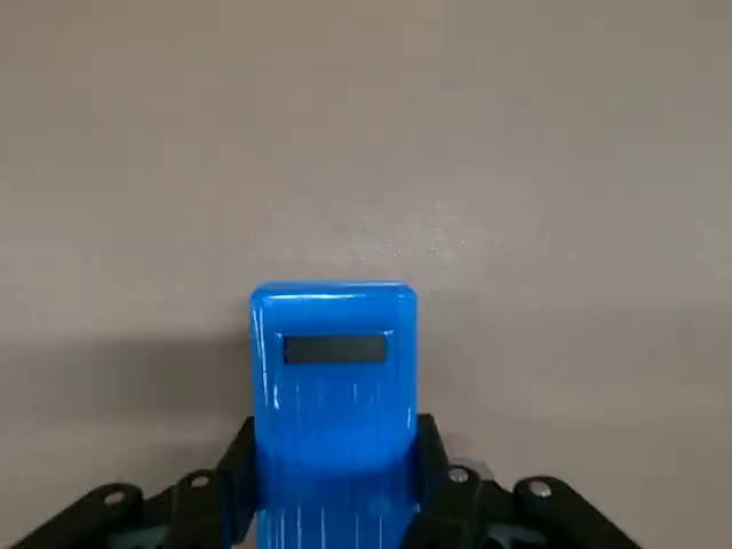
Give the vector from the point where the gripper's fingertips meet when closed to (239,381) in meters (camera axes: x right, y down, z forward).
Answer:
(-0.042, -0.013, 0.018)

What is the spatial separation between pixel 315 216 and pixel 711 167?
0.595 feet

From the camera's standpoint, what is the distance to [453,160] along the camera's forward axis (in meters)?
0.190

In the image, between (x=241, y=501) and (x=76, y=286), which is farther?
(x=76, y=286)

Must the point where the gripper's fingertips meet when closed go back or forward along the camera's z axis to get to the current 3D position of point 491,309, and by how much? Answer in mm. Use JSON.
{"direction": "forward", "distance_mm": 31}

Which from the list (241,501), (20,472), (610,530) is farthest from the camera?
(20,472)

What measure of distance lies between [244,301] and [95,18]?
13.3 cm

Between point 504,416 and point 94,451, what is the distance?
0.163 meters

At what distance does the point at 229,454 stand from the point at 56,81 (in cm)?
16.5

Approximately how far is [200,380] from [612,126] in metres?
0.208

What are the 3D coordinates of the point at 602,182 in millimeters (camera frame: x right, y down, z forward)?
(104, -42, 195)

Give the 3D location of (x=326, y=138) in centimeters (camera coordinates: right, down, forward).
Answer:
(-1.7, -5.8, 18.6)

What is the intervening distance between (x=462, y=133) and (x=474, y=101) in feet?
0.052

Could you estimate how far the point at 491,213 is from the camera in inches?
7.48

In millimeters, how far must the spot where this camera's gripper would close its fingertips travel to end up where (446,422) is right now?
49

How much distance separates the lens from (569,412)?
186mm

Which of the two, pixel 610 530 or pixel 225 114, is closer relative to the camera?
pixel 610 530

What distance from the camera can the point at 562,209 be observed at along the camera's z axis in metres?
0.193

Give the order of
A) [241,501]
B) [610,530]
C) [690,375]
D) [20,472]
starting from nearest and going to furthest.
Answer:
[610,530]
[241,501]
[20,472]
[690,375]

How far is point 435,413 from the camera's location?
182mm

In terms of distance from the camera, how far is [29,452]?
16.6 centimetres

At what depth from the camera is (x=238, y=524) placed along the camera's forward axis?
114mm

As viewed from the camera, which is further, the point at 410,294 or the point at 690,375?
the point at 690,375

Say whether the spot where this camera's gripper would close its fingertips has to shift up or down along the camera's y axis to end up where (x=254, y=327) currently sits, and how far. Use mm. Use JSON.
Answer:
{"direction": "up", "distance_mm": 40}

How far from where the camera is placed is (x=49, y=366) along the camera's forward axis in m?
0.169

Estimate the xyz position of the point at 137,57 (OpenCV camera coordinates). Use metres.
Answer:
(-0.095, -0.091, 0.182)

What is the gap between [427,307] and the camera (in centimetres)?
18.5
